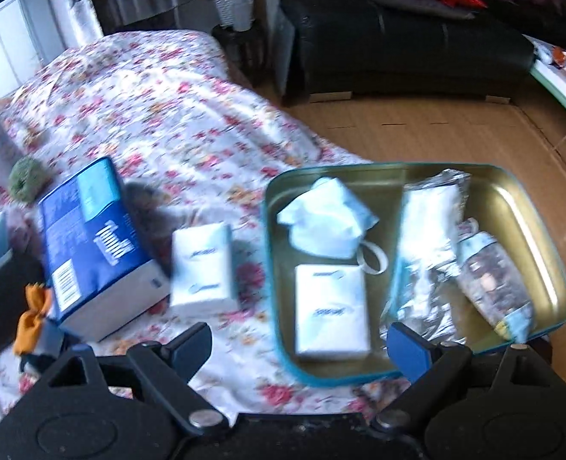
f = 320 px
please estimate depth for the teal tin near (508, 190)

Roughly 325 mm.

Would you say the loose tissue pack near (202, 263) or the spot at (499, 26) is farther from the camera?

The spot at (499, 26).

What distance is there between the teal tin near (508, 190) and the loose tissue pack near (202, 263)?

Roughly 361 mm.

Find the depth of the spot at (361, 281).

Roughly 248 mm.

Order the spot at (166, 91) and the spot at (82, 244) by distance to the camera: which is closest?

The spot at (82, 244).

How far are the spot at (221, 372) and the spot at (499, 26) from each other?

Roughly 1420 mm.

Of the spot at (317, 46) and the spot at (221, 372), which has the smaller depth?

The spot at (221, 372).

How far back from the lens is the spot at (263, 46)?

Roughly 1128 mm.

